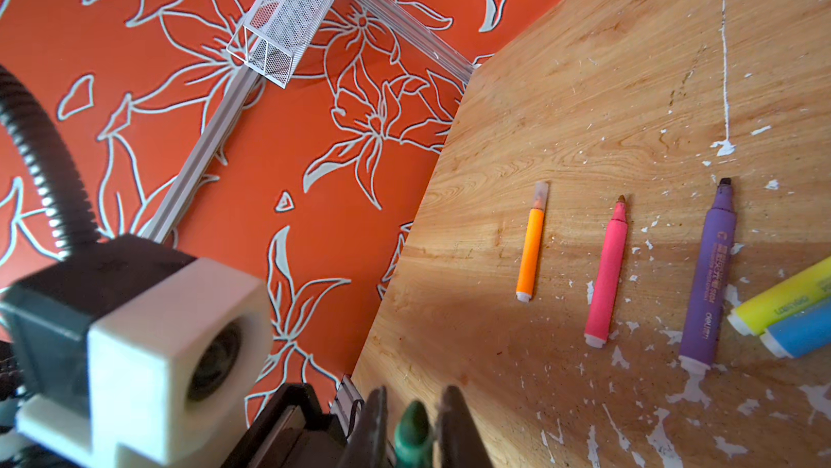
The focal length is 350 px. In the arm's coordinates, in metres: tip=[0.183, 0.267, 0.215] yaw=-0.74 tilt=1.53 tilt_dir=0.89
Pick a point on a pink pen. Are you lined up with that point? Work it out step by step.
Pink pen: at (608, 272)
Spot straight below the gripper: (411, 404)
Error right in the image ≈ 0.005 m
Error up in the image ≈ 0.156 m
Image right, in the arm's axes = (cos(yaw), sin(yaw)) = (cos(-0.74), sin(-0.74)) = (0.738, -0.674)
Image up, in the arm's axes = (-sin(yaw), cos(yaw)) = (0.674, 0.738)
Move = error right × image right + error up × image up = 0.005 × (0.738, -0.674) + 0.156 × (0.674, 0.738) = (0.109, 0.112) m
New position = tip + move = (0.183, 0.267) + (0.109, 0.112) = (0.292, 0.379) m
Distance to move = √(0.109² + 0.112²) = 0.156 m
Lined up (within 0.02 m)? 0.156 ≥ 0.02, so no
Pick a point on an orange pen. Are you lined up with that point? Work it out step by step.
Orange pen: at (530, 251)
Spot straight below the gripper: (411, 404)
Error right in the image ≈ -0.048 m (measured parallel to the ground, though from here the point appears right of the landing spot)
Error up in the image ≈ 0.238 m
Image right, in the arm's axes = (cos(yaw), sin(yaw)) = (cos(-0.74), sin(-0.74)) = (0.738, -0.674)
Image up, in the arm's axes = (-sin(yaw), cos(yaw)) = (0.674, 0.738)
Move = error right × image right + error up × image up = -0.048 × (0.738, -0.674) + 0.238 × (0.674, 0.738) = (0.125, 0.208) m
New position = tip + move = (0.183, 0.267) + (0.125, 0.208) = (0.308, 0.475) m
Distance to move = √(0.125² + 0.208²) = 0.243 m
Lined up (within 0.02 m)? 0.243 ≥ 0.02, so no
